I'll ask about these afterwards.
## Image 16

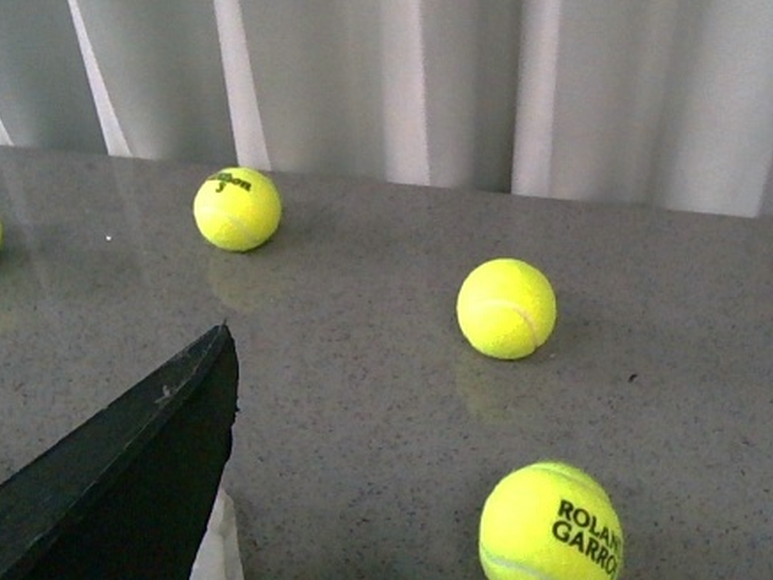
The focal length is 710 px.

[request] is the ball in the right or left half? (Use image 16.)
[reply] right
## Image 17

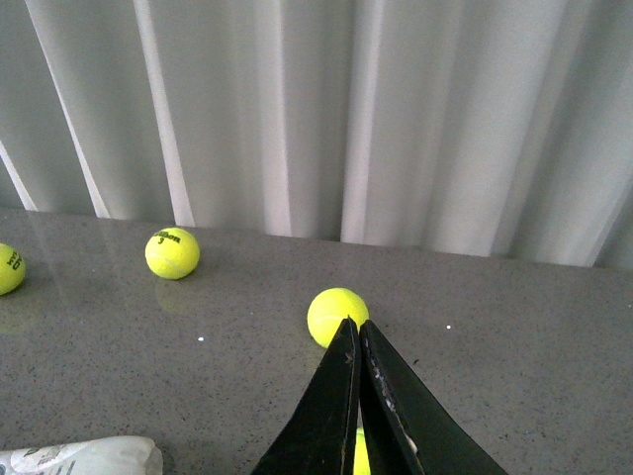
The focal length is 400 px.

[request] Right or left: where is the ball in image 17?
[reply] left
